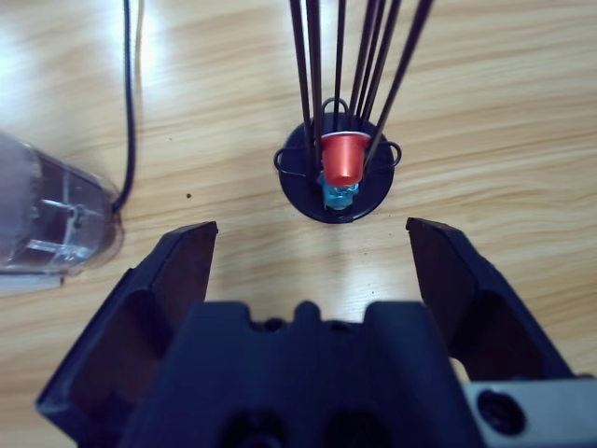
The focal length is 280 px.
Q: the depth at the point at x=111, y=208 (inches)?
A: The depth is 10.4 inches.
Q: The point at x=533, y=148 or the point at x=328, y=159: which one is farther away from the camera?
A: The point at x=533, y=148 is more distant.
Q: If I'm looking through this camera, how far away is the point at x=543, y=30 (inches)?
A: About 11.2 inches.
